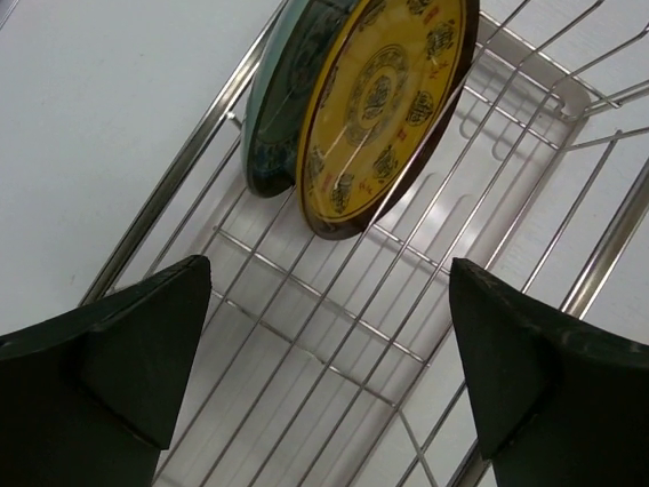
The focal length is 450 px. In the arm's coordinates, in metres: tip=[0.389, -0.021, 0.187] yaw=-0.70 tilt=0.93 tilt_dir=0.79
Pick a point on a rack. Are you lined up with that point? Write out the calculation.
Rack: pixel (327, 381)
Spot straight below the gripper: (313, 251)
Offset right in the picture: about 0.010 m
Offset up in the picture: about -0.091 m
Picture right, in the arm's axes = (cos(yaw), sin(yaw)) = (cos(-0.70), sin(-0.70)) = (0.765, -0.644)
Picture up, in the arm's axes = (-sin(yaw), cos(yaw)) = (0.644, 0.765)
Move = offset right * picture right + offset up * picture up = 0.010 * (0.765, -0.644) + (-0.091) * (0.644, 0.765) = (-0.051, -0.076) m
New position = tip + move = (0.389, -0.021) + (-0.051, -0.076) = (0.338, -0.097) m
Length of the move = sqrt((-0.051)^2 + (-0.076)^2) = 0.092 m
Lined up (within 0.02 m)? 0.092 >= 0.02, so no
